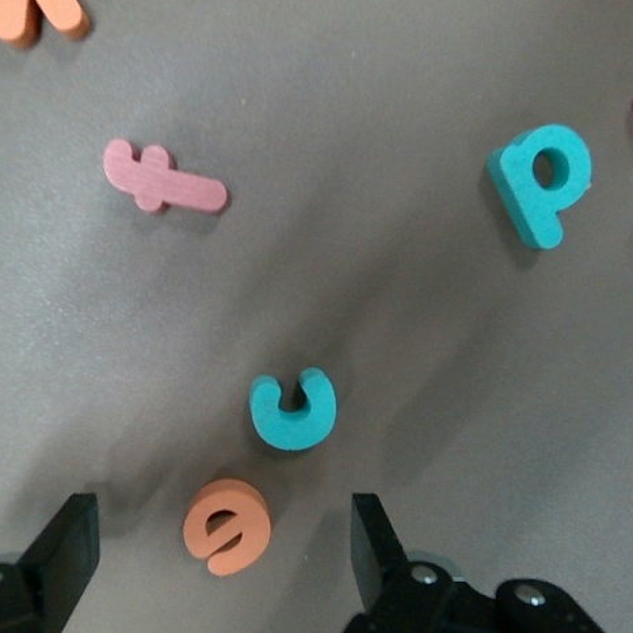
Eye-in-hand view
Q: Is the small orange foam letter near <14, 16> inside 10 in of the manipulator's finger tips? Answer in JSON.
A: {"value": true}
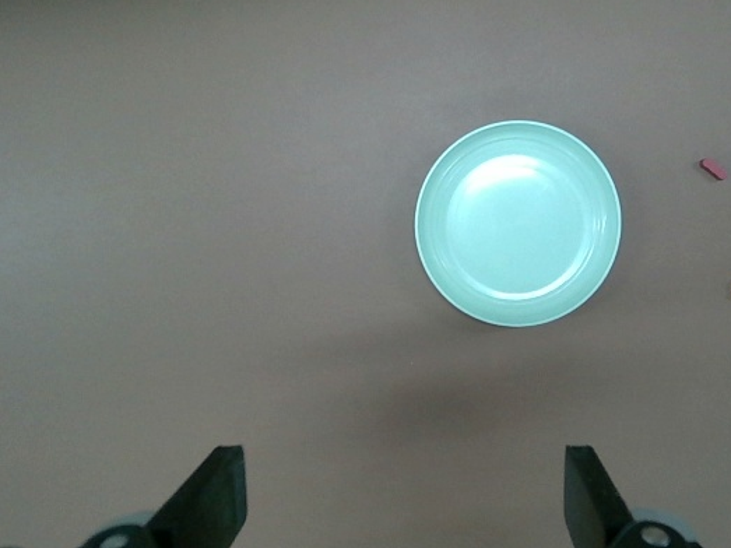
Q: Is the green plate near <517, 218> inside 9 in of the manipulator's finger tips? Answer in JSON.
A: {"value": false}
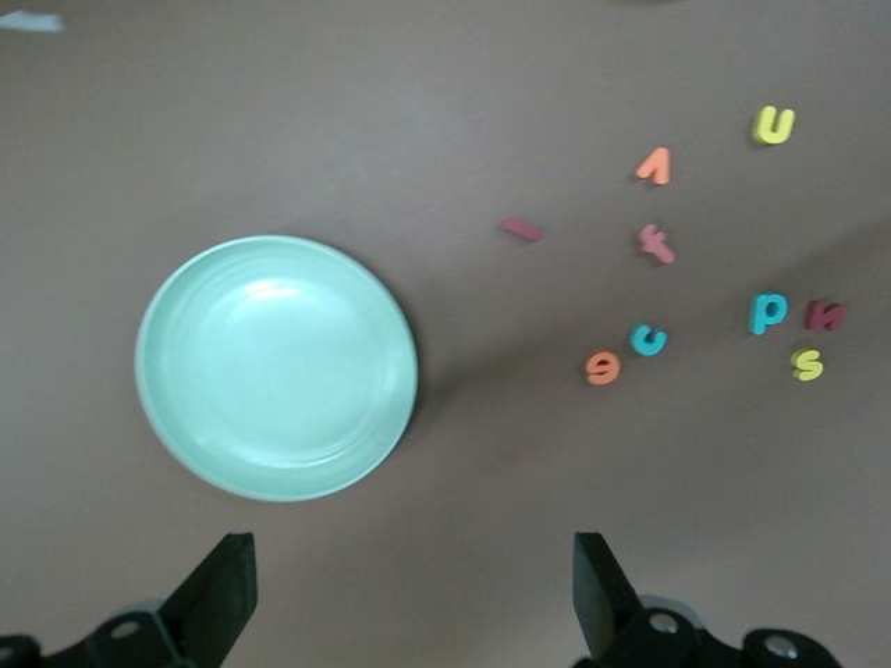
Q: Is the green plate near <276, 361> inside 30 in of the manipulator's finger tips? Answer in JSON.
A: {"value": true}
